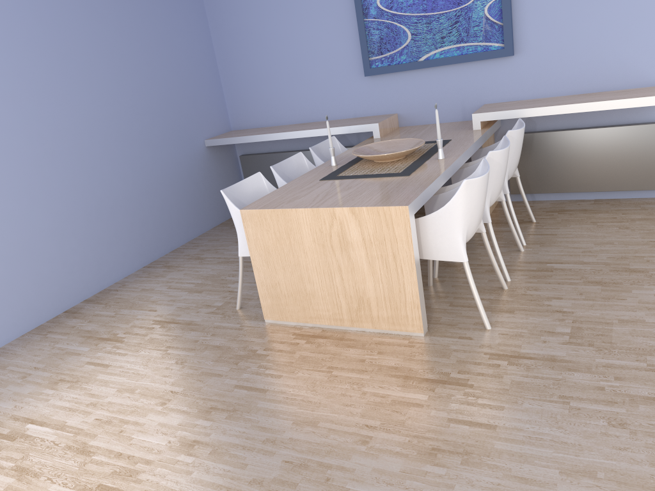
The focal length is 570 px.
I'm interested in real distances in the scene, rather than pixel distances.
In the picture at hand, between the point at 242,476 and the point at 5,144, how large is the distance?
2.85 meters

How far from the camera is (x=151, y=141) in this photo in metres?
4.89

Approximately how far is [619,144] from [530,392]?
2683 mm

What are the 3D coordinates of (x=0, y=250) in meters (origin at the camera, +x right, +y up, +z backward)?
(-2.15, -0.03, -3.73)

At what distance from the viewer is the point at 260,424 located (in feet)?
8.18

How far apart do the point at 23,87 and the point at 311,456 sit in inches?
126

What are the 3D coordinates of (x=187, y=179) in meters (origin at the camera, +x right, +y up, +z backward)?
(-1.31, 0.62, -5.29)

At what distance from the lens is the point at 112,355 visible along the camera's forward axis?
336 cm

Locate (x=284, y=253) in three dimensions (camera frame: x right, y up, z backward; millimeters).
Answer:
(-238, -45, -3175)

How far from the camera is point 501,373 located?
2553 mm

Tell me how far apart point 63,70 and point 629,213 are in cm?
426

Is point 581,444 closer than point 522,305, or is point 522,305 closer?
point 581,444

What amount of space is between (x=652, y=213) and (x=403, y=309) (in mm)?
2291

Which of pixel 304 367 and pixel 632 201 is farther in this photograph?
pixel 632 201

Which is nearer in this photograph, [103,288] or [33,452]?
[33,452]

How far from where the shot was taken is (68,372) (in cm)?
325

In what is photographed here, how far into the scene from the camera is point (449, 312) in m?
3.17

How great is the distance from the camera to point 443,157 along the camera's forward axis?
3562 mm

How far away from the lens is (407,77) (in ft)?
16.0

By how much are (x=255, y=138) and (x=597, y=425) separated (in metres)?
3.90

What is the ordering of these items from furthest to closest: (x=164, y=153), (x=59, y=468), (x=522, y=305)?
(x=164, y=153) > (x=522, y=305) > (x=59, y=468)

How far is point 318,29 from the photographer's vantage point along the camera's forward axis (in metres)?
5.06

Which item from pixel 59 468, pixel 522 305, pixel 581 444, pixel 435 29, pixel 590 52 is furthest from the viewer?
pixel 435 29
